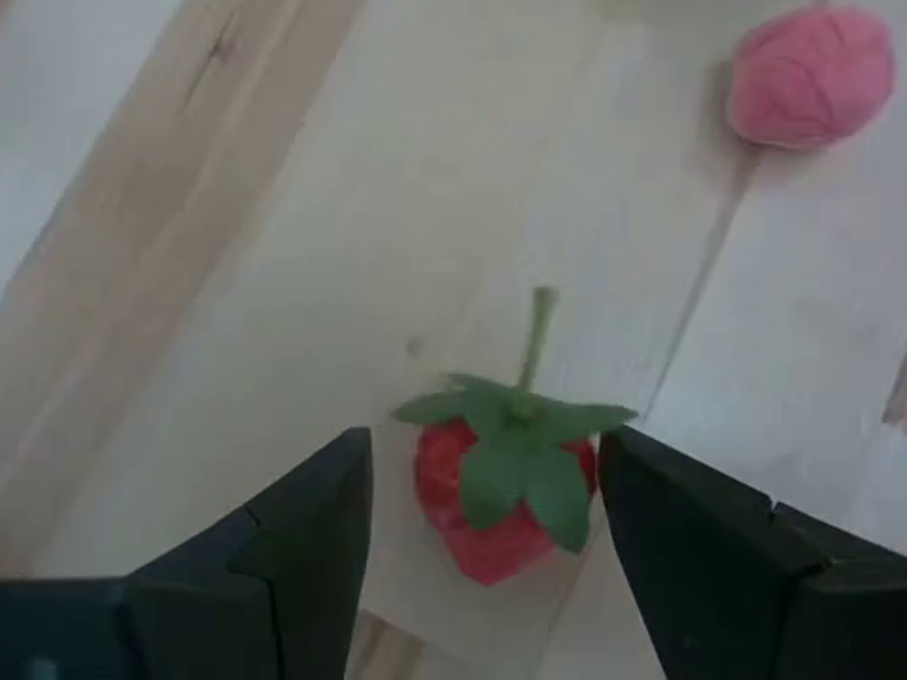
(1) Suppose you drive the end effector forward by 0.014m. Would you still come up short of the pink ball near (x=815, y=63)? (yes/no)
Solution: yes
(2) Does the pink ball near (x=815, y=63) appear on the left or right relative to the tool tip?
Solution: Easy: right.
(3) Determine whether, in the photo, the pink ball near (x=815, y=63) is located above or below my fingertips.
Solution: The pink ball near (x=815, y=63) appears above the fingertips in the photo.
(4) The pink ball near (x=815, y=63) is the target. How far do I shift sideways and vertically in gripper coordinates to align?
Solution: Shift 64mm right and 65mm up.
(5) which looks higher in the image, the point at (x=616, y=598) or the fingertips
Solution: In the image, the fingertips appear higher than the point at (x=616, y=598).
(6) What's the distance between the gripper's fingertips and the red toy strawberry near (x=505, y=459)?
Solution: About 7mm from the red toy strawberry near (x=505, y=459).
